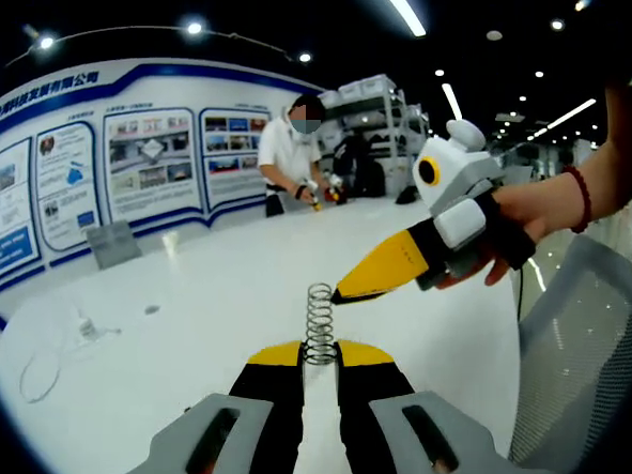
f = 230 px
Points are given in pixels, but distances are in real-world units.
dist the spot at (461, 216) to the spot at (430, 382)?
About 19.2 centimetres.

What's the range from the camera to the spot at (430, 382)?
About 18.9 centimetres.

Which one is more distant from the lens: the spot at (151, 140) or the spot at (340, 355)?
The spot at (151, 140).

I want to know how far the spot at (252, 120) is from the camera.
About 237.8 centimetres.

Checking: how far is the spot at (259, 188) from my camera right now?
About 263.0 centimetres.

